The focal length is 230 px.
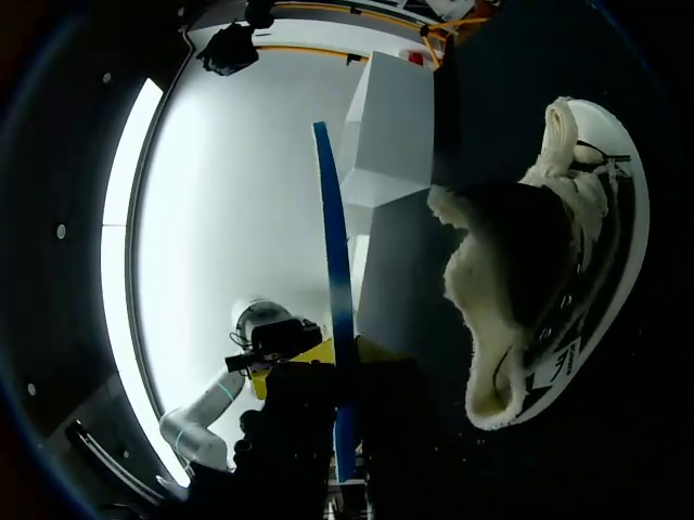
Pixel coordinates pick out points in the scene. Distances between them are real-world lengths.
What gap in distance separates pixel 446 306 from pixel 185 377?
84.66 inches

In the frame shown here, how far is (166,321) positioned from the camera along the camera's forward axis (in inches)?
55.69

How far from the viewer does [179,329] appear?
1.43 meters

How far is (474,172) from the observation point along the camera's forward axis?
0.26m

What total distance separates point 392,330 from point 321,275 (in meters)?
1.12

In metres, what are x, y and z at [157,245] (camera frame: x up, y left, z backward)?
(0.101, 1.527, -1.374)

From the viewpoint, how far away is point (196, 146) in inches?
52.74

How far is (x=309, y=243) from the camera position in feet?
4.97

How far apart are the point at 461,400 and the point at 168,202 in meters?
2.01

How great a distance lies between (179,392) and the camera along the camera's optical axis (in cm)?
141.3

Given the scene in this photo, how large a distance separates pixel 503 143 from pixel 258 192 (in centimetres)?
150.3

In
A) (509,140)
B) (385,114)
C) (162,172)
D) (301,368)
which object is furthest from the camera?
(162,172)

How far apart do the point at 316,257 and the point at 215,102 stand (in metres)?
1.55

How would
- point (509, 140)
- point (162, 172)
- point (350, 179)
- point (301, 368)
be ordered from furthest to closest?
point (162, 172), point (350, 179), point (509, 140), point (301, 368)

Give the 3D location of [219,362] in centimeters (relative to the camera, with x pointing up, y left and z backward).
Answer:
(-81.8, 100.5, -145.9)

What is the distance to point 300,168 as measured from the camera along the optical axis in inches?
57.28

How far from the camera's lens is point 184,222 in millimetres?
1391

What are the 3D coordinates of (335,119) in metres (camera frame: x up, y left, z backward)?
(0.998, 0.090, -1.441)

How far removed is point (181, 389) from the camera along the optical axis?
1417mm

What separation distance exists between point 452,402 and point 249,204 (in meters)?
1.55

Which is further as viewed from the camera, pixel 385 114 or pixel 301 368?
pixel 385 114

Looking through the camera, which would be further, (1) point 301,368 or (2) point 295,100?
(2) point 295,100
